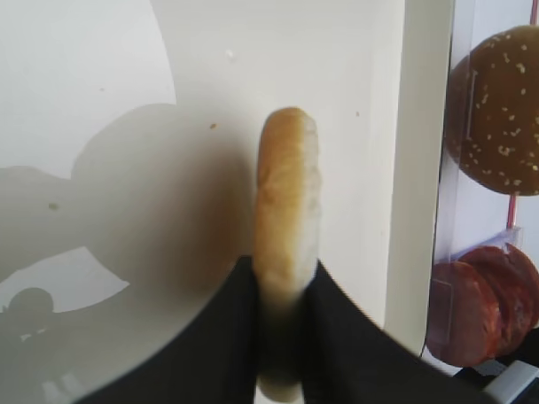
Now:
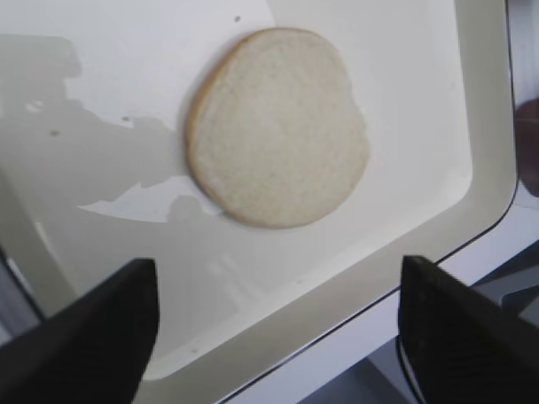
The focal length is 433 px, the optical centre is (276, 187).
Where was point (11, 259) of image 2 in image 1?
out of view
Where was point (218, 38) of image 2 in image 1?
[186, 137]
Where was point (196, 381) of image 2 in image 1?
out of view
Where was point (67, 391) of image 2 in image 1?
on the gripper
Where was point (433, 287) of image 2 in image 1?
on the gripper
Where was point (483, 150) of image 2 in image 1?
[399, 302]
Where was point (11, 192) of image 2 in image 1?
out of view
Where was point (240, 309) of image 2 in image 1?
out of view
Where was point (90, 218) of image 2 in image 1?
out of view
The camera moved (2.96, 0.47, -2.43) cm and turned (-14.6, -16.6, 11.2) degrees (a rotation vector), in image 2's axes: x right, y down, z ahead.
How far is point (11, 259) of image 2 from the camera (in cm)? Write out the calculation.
In image 1: out of view, so can't triangulate
Estimated depth ≈ 14.9 cm
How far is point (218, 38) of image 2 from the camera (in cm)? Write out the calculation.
In image 1: (186, 137)
Lens distortion: small
Corrected for the turn = (186, 137) rotated by (14.6, 16.6, -11.2) degrees = (292, 29)
Disparity in x = 292 − 218 = 74 px
Pixels from centre = 292 − 276 = 16 px
Depth = (focal length × move right − pixels from centre × move ahead) / disparity = (433 × 2.96 − 16 × (-2.43)) / 74 = (1281.68 − (-38.88)) / 74 = 1320.56 / 74 = 17.8 cm
